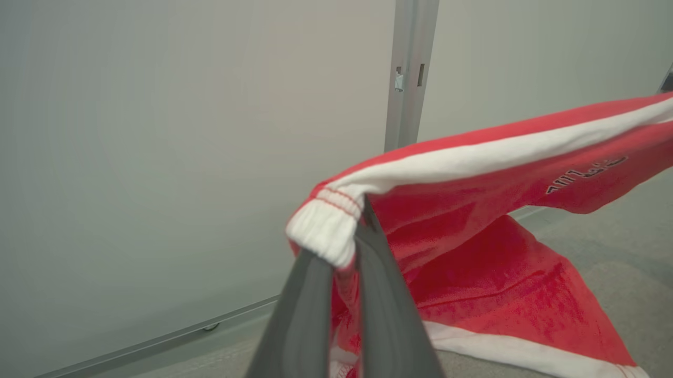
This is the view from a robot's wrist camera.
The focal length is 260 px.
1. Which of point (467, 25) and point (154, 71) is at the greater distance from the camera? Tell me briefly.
Farther: point (467, 25)
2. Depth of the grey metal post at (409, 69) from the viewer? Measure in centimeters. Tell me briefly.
Somewhere near 37.1cm.
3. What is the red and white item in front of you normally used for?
Wearing as clothing
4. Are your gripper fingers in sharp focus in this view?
No, they look blurred, especially near the bottom of the image.
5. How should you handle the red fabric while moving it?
Grip firmly, lift slowly, avoid snagging
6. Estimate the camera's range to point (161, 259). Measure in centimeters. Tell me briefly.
Depth: 36.9cm.
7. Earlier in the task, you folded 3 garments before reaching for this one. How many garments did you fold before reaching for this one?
3 garments
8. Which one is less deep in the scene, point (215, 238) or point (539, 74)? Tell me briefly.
Should be point (215, 238).
